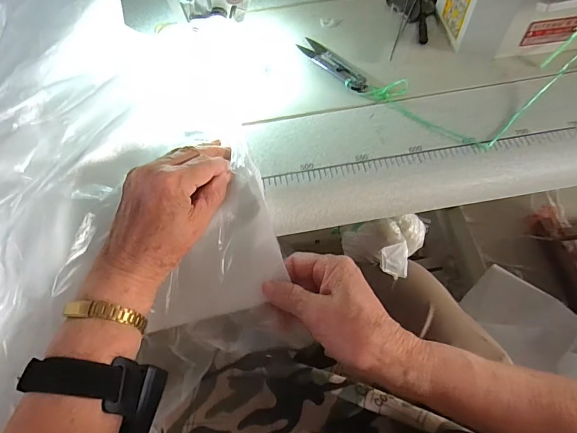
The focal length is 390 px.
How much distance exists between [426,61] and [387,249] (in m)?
0.226

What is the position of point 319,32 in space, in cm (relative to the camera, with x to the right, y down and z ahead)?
(3.5, -20.5, 43.8)

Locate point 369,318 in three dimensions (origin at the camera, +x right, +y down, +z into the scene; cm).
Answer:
(5.5, 7.0, 26.6)

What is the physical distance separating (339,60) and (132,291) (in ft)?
1.005

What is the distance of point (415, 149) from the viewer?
354mm

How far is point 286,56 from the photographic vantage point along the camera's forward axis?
42.1 cm

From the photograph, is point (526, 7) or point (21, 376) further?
point (526, 7)

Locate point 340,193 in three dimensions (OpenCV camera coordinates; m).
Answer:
(0.045, -0.020, 0.342)

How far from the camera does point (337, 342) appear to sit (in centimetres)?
26.5

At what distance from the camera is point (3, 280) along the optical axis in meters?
0.281

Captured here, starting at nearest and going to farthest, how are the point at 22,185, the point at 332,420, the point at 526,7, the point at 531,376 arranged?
the point at 531,376 → the point at 22,185 → the point at 526,7 → the point at 332,420

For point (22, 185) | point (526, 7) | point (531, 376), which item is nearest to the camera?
point (531, 376)

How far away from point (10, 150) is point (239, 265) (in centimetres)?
19.7

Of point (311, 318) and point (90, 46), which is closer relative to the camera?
point (311, 318)

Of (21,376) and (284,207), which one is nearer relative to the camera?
(21,376)

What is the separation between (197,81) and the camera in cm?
39.4

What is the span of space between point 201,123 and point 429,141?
214mm

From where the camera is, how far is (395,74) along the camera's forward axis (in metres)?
0.398

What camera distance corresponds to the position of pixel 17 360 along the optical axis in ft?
0.874

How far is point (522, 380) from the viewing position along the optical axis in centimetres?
25.4

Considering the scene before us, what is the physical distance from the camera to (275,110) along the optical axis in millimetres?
391

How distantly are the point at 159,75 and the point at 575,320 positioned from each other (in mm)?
773

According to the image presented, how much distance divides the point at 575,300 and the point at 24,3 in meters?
1.067
